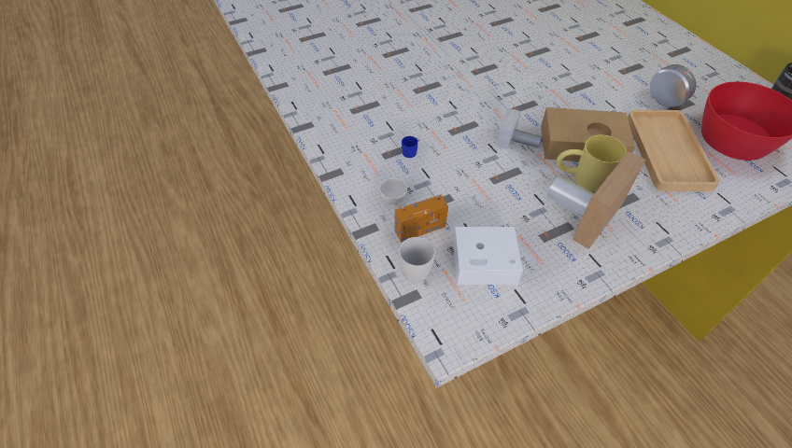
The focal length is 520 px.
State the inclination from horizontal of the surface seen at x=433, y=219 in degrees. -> Approximately 90°
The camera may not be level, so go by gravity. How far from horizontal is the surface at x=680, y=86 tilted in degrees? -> Approximately 89°
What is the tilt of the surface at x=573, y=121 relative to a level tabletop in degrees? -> Approximately 0°
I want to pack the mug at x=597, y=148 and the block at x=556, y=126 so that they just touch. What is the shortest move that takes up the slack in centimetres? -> Approximately 1.1cm
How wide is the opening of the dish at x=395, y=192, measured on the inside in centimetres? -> Approximately 4.8cm
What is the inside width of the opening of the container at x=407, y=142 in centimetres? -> Approximately 3.0cm
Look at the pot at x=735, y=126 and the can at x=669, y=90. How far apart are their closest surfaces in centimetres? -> Approximately 3.4cm
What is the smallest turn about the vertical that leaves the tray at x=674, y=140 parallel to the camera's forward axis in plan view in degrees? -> Approximately 0°
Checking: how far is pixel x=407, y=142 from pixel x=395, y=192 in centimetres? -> Approximately 12.9cm
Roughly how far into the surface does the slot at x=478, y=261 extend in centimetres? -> Approximately 0.6cm
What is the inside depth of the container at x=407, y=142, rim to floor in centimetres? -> Approximately 2.8cm
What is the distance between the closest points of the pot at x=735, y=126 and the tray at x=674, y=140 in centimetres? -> Approximately 2.1cm
